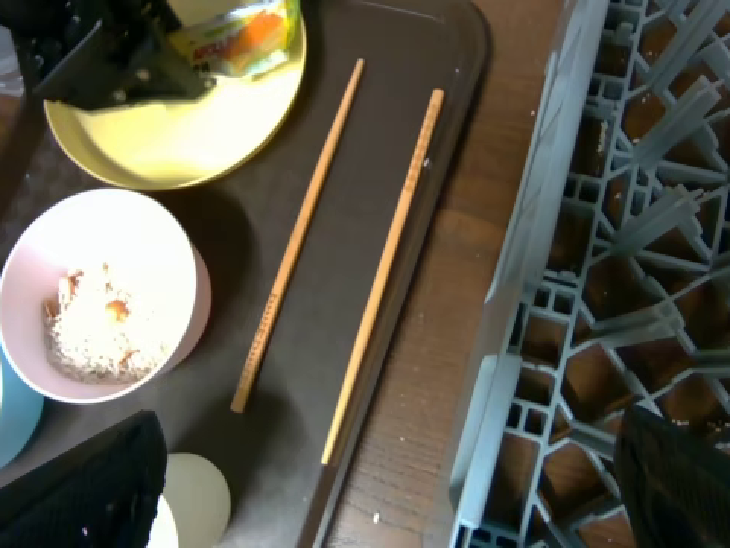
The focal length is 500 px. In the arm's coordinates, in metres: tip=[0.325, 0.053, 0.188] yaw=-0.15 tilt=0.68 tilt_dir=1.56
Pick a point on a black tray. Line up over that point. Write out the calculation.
Black tray: pixel (417, 38)
Going straight down, the gripper lands at: (418, 414)
Error right in the image ≈ 0.002 m
Error up in the image ≈ 0.244 m
Image right, in the arm's axes = (cos(yaw), sin(yaw)) = (cos(-0.15), sin(-0.15)) = (0.989, -0.149)
Image up, in the arm's axes = (-sin(yaw), cos(yaw)) = (0.149, 0.989)
Move = error right * image right + error up * image up = 0.002 * (0.989, -0.149) + 0.244 * (0.149, 0.989) = (0.038, 0.241) m
Target = tip + move = (0.325, 0.053) + (0.038, 0.241) = (0.363, 0.294) m
Length of the move = sqrt(0.038^2 + 0.241^2) = 0.244 m
Lined up before the move (within 0.02 m)? 0.244 >= 0.02, so no
